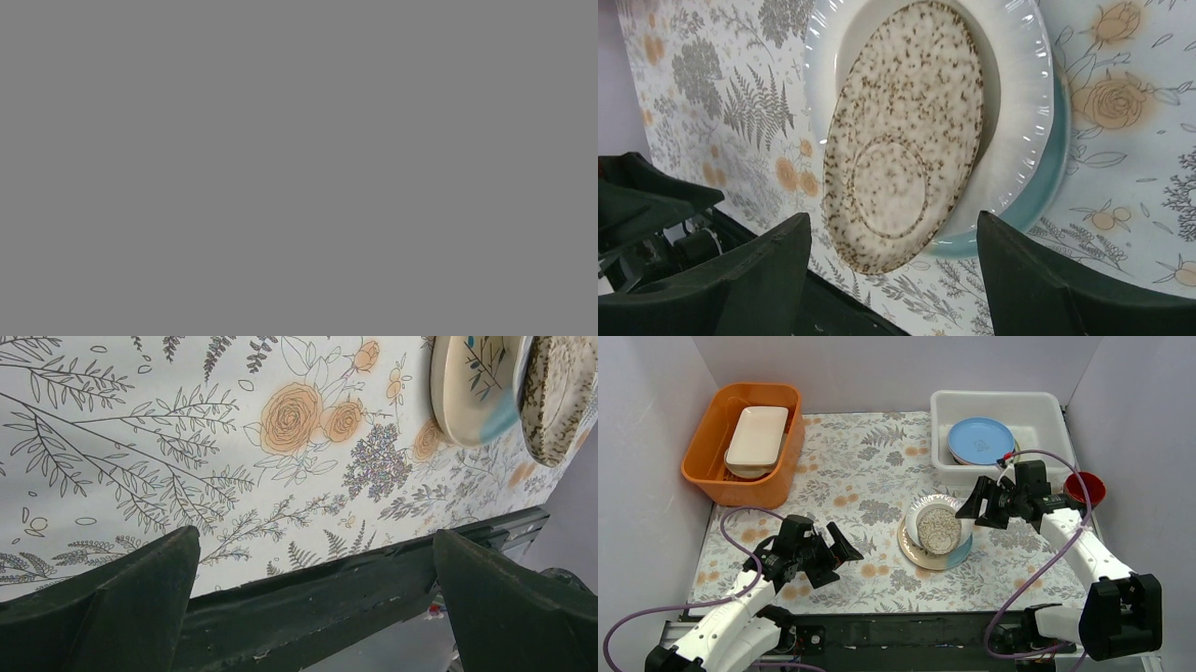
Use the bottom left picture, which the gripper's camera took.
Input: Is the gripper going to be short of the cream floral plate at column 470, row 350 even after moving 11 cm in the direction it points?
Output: Yep
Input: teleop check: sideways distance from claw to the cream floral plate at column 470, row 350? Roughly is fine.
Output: 0.10 m right
